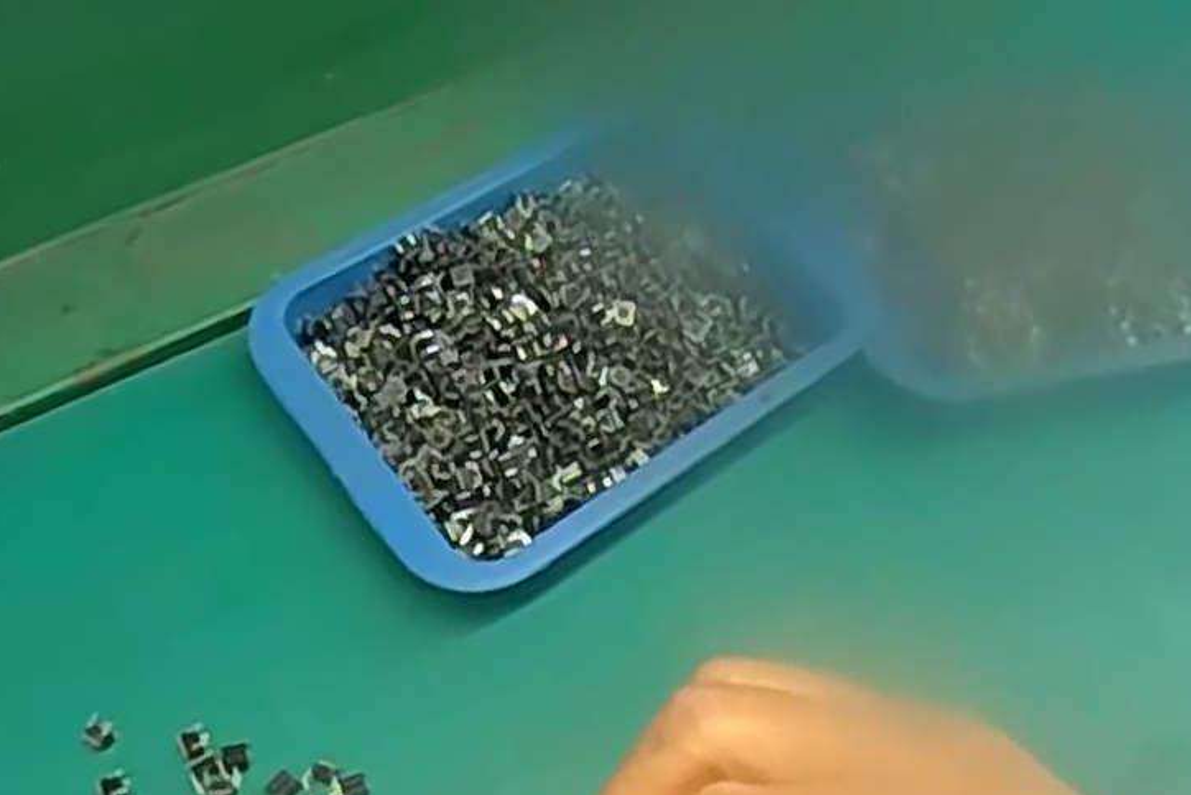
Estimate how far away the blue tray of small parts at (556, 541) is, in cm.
36.7
